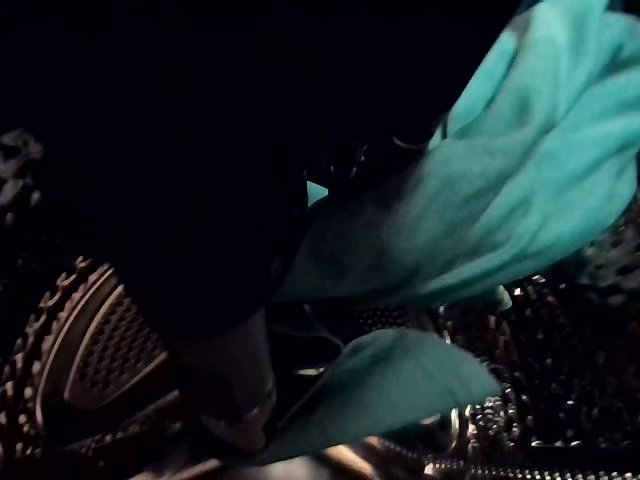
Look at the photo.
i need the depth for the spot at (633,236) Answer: 140 mm
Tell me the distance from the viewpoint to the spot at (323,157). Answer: 91 mm
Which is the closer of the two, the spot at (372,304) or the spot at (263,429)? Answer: the spot at (263,429)
